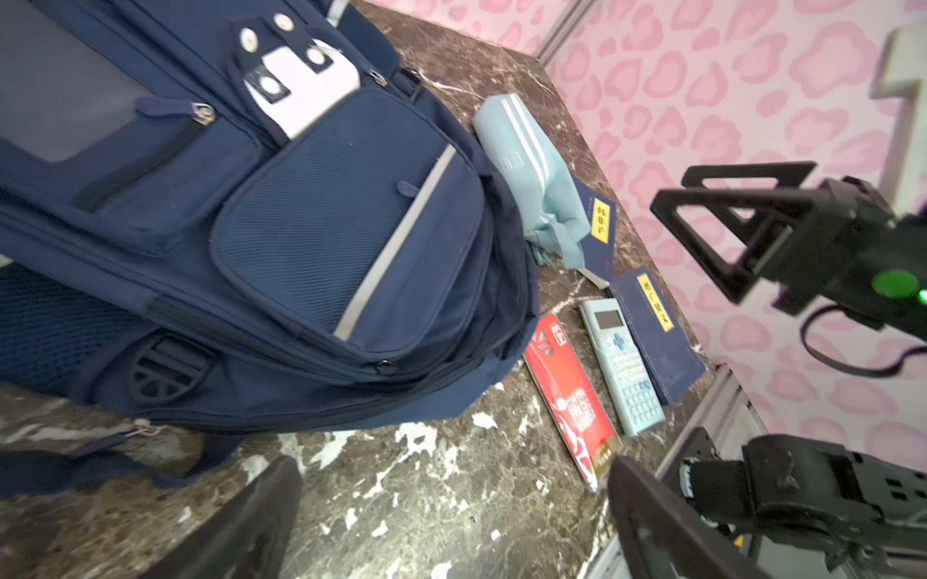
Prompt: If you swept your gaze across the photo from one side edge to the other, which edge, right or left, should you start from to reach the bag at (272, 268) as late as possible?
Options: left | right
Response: right

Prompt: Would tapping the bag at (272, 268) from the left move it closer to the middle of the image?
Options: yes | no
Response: yes

